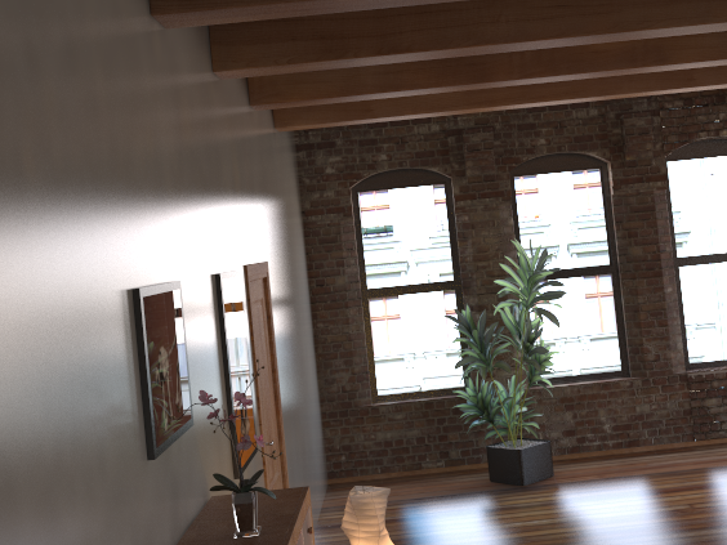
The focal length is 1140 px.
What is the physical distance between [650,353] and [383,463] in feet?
8.81

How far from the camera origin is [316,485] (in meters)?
9.52

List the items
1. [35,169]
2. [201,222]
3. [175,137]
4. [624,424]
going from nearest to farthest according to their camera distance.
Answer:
[35,169] < [175,137] < [201,222] < [624,424]

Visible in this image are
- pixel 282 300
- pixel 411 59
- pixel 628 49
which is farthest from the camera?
pixel 282 300

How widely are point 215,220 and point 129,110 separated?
66.0 inches

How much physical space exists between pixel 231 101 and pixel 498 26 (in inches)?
64.0

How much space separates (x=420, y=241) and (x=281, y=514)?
671cm

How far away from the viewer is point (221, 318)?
5370 mm

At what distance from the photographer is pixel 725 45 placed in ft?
23.6

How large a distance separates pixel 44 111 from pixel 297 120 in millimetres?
5881

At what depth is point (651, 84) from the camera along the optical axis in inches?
341

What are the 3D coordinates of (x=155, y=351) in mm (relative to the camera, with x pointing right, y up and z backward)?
(-689, -258, -3856)

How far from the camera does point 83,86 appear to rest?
3.32 m

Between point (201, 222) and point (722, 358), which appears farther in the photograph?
point (722, 358)

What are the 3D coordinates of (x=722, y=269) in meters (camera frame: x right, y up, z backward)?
(3.41, 0.02, -10.74)

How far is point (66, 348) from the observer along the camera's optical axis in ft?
9.69

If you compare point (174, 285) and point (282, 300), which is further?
point (282, 300)

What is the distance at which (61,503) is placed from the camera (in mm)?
2813

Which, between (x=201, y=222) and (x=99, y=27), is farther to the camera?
(x=201, y=222)

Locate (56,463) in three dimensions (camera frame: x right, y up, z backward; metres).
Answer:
(-0.73, -0.45, -2.80)

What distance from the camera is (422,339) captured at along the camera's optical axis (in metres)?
10.8

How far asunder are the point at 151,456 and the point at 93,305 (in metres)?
0.70

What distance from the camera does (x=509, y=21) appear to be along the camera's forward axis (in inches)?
228
